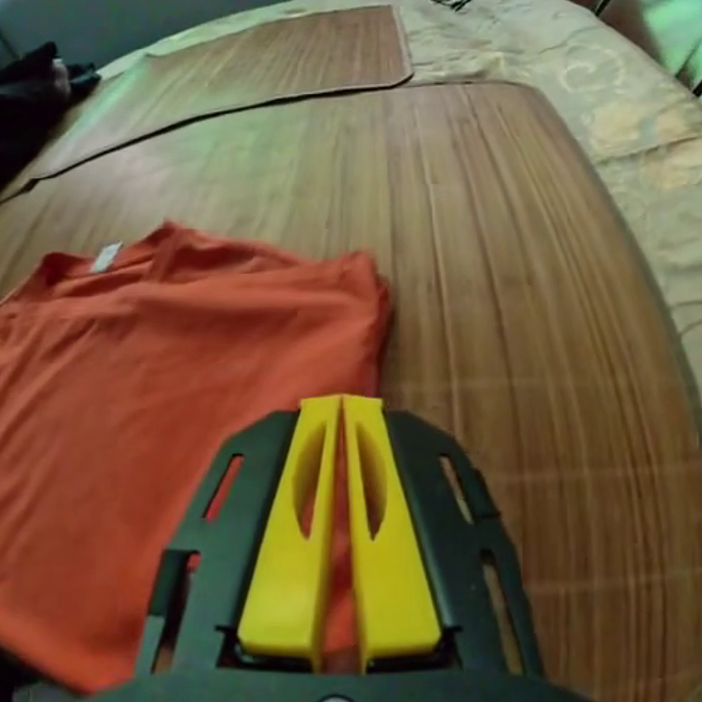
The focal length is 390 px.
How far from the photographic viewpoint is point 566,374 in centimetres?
31.6

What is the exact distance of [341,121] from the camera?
0.604 meters

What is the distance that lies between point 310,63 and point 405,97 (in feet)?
1.026

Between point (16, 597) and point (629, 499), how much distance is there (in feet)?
1.940

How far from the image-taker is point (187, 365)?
37.2cm

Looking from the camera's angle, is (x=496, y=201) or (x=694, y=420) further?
(x=496, y=201)

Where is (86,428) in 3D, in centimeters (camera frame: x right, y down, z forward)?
(-28.4, 7.4, 35.8)

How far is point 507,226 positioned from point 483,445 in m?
0.261

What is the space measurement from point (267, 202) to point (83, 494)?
0.419 meters

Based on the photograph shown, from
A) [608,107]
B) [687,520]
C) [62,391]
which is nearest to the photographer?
[687,520]

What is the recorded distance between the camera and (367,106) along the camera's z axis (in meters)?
0.625

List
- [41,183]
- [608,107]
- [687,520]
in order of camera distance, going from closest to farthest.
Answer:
[687,520] → [608,107] → [41,183]

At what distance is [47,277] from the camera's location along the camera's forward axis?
0.511 metres

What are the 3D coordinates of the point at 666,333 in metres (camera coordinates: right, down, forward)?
(0.309, -0.030, 0.317)

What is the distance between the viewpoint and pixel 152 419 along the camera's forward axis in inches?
13.68

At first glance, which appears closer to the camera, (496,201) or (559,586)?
(559,586)

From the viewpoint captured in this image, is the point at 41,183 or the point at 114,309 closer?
the point at 114,309

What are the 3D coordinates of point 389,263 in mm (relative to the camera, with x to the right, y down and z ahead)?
(41, -95, 420)

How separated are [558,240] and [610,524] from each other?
30.0 centimetres

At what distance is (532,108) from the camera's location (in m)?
0.565

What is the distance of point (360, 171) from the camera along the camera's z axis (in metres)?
0.519

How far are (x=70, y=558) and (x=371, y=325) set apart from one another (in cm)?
37.1

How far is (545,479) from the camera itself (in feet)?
0.891
